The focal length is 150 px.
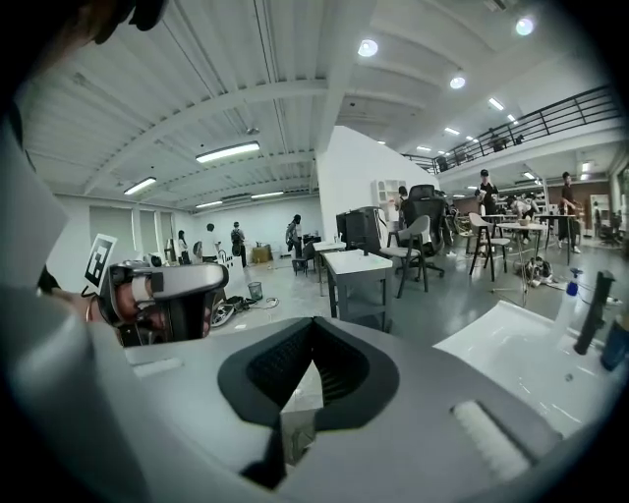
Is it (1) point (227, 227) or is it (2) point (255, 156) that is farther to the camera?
(1) point (227, 227)

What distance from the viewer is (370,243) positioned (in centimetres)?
250.1

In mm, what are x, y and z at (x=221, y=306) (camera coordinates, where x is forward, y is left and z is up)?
(1869, 1344, -897)

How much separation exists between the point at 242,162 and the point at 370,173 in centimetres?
319.9

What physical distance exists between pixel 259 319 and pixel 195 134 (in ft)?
9.913

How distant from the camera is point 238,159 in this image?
2.901 metres

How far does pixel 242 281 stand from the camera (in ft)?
11.278

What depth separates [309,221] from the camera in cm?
536.6

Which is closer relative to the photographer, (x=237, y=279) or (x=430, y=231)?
(x=430, y=231)

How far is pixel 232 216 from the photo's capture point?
4822 millimetres

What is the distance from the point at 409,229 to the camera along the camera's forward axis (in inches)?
61.50

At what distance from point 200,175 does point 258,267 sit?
3255 millimetres

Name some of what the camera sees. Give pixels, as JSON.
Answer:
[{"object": "sink", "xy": [510, 338]}]

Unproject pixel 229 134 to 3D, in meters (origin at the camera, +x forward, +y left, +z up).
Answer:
(1.980, 1.439, 1.880)

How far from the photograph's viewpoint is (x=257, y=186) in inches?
176.36

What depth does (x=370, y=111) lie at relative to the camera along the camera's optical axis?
4893mm

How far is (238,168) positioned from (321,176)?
197.0 centimetres

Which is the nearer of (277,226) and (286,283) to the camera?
(286,283)
